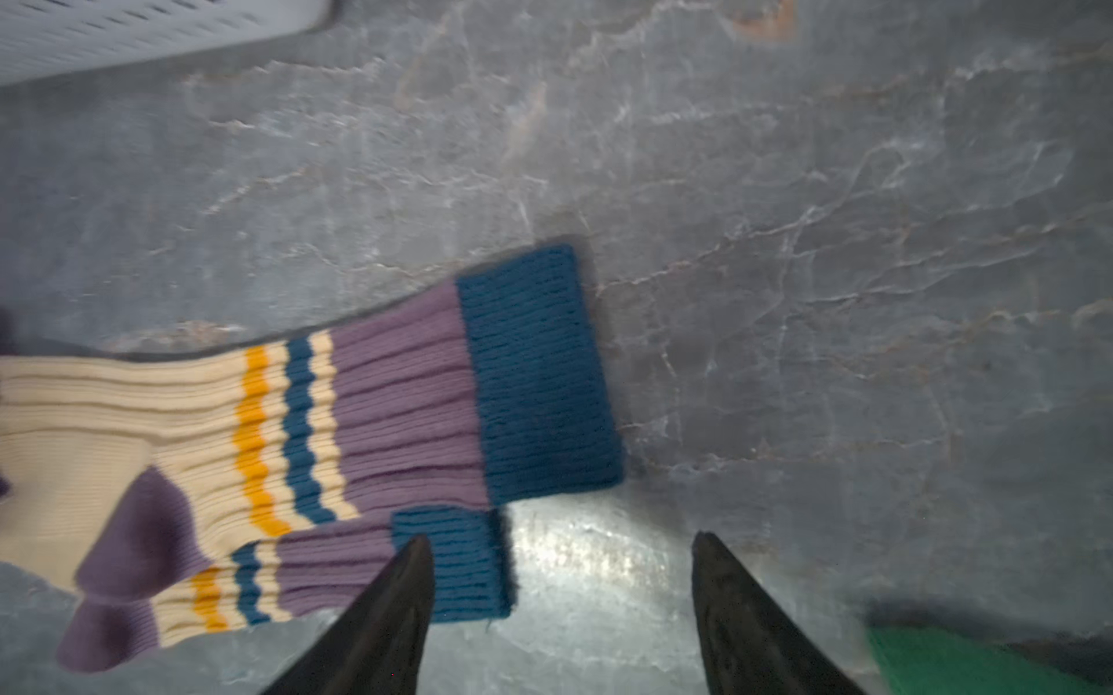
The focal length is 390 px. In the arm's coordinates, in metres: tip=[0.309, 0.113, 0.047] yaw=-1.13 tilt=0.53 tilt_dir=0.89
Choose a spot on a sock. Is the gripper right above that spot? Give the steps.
Sock: at (303, 573)
Where the gripper would land: (586, 504)
Gap right in the picture ≈ -0.115 m
Gap up in the picture ≈ -0.038 m
Picture right, in the arm's axes = (cos(yaw), sin(yaw)) = (cos(-1.13), sin(-1.13)) = (0.427, -0.904)
Picture up, in the arm's axes = (-sin(yaw), cos(yaw)) = (0.904, 0.427)
Move = gap right × picture right + gap up × picture up = -0.115 × (0.427, -0.904) + (-0.038) × (0.904, 0.427) = (-0.083, 0.088) m
Goal = tip + move = (0.309, 0.113) + (-0.083, 0.088) = (0.226, 0.201) m
Length of the move = √((-0.083)² + 0.088²) = 0.121 m
Lined up (within 0.02 m)? 0.121 ≥ 0.02, so no
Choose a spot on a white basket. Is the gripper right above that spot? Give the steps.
White basket: at (117, 27)
Where the gripper would land: (586, 504)
Gap right in the picture ≈ -0.162 m
Gap up in the picture ≈ 0.151 m
Picture right, in the arm's axes = (cos(yaw), sin(yaw)) = (cos(-1.13), sin(-1.13)) = (0.427, -0.904)
Picture up, in the arm's axes = (-sin(yaw), cos(yaw)) = (0.904, 0.427)
Move = gap right × picture right + gap up × picture up = -0.162 × (0.427, -0.904) + 0.151 × (0.904, 0.427) = (0.067, 0.211) m
Goal = tip + move = (0.309, 0.113) + (0.067, 0.211) = (0.376, 0.324) m
Length of the move = √(0.067² + 0.211²) = 0.221 m
Lined up (within 0.02 m)? 0.221 ≥ 0.02, so no
